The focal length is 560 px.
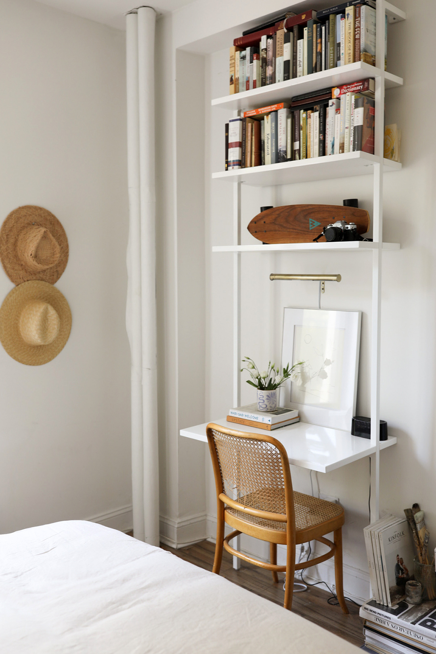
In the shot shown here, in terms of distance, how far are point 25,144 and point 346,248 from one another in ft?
5.34

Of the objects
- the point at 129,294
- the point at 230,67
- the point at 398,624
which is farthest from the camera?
the point at 129,294

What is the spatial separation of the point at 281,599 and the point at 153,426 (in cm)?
103

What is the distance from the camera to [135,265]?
2.92 meters

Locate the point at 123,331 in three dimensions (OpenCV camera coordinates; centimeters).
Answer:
(-53, 2, 317)

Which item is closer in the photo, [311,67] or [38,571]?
[38,571]

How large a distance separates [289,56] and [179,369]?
1.58 meters

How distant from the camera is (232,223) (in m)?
2.94

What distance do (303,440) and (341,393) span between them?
11.6 inches

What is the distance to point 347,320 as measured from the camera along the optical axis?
2.42 meters

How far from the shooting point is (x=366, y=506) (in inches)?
94.9

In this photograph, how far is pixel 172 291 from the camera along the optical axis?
3000mm

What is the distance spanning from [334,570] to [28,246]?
202cm

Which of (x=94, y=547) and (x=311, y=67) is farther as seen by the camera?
(x=311, y=67)

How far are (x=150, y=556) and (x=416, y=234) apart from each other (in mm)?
1519

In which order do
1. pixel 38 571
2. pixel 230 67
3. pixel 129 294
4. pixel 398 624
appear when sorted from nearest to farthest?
pixel 38 571 → pixel 398 624 → pixel 230 67 → pixel 129 294

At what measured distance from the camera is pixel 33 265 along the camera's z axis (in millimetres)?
2701

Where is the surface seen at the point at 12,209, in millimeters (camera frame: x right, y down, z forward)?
(-971, -557, 2672)

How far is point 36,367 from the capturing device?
2785mm

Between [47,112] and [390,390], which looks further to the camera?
[47,112]

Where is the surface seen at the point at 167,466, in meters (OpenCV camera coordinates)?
(-0.27, 0.76, 3.08)

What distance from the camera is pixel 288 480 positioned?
78.2 inches

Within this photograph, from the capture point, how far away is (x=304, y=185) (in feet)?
8.54
